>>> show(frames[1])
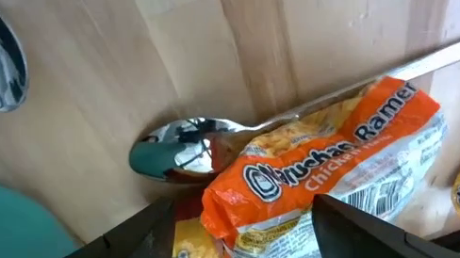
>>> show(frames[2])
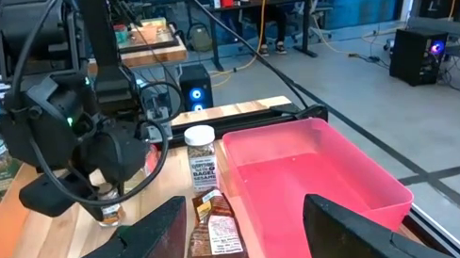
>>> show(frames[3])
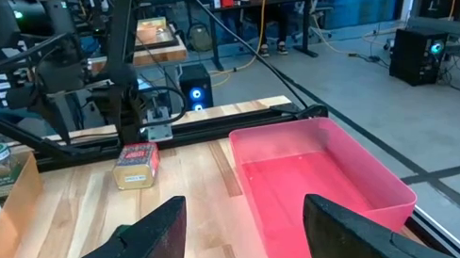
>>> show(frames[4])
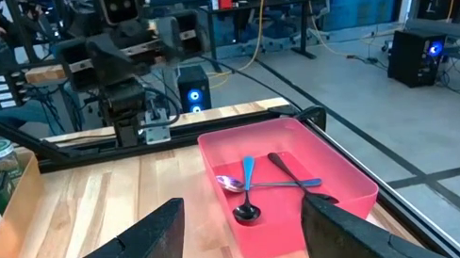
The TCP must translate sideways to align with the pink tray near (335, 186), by 0.164 m to the right.
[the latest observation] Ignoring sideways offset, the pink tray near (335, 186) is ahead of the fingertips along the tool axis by 0.343 m.
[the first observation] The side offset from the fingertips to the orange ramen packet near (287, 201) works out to 0.015 m to the right.
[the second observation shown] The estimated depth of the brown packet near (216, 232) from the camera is 0.428 m.
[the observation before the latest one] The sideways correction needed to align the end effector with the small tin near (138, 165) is 0.158 m to the left.
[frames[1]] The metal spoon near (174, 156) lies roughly 0.062 m from the fingertips.
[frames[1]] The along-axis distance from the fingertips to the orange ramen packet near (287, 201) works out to 0.012 m.
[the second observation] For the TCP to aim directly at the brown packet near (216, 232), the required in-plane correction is 0.021 m to the left and 0.185 m down.
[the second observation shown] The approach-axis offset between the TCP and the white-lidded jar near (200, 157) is 0.353 m.
